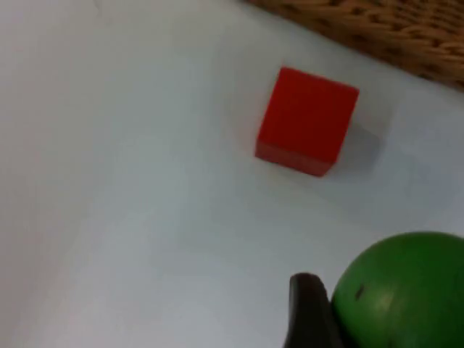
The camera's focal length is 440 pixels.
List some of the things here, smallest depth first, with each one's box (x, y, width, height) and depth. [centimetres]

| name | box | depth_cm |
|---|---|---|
| brown wicker basket | [246, 0, 218, 89] | 25.1 |
| red cube | [255, 67, 104, 109] | 26.0 |

